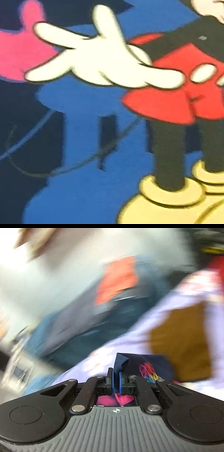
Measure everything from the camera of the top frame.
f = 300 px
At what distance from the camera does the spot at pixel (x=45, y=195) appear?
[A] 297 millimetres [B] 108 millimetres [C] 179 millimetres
[C]
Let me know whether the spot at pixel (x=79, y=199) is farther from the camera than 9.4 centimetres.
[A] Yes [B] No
[A]
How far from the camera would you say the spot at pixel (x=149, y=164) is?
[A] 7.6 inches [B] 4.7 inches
[A]
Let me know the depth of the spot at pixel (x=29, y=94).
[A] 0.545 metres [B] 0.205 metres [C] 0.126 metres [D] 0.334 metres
[B]
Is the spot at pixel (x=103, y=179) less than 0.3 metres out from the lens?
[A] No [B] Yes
[B]
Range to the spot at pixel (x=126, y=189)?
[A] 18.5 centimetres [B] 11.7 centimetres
[A]
